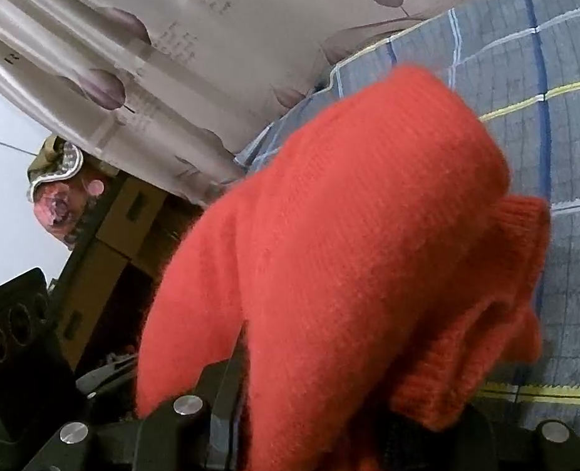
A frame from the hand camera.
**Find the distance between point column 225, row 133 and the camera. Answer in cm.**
About 83.8cm.

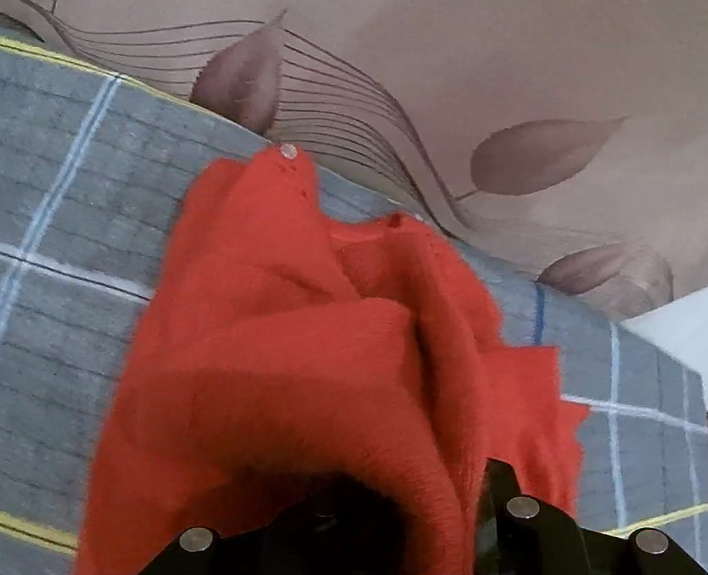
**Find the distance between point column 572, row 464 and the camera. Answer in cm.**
About 21.9cm.

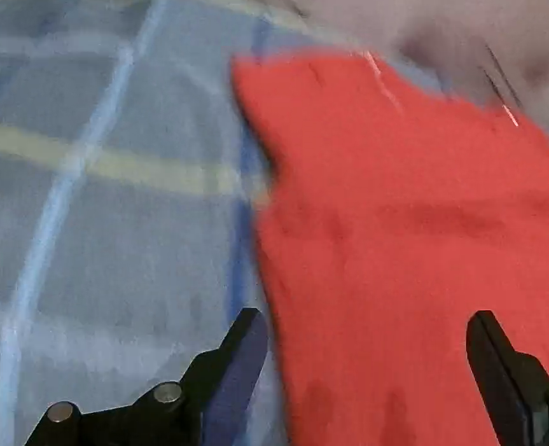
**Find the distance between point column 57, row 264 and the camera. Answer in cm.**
About 16.5cm.

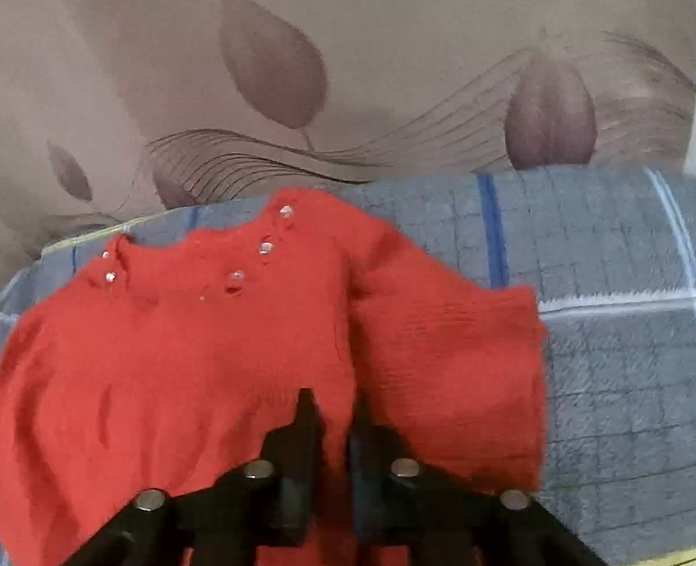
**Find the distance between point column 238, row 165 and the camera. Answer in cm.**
About 23.7cm.

